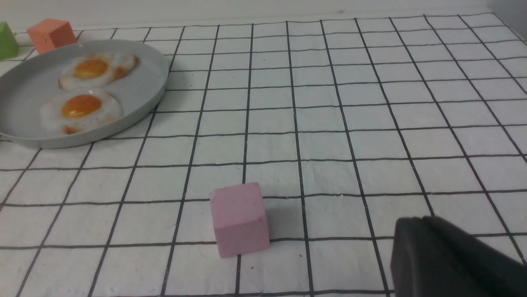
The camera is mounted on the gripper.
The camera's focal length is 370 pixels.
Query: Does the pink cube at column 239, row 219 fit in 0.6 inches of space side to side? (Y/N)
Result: N
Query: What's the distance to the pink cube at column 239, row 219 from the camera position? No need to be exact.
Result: Close to 0.24 meters.
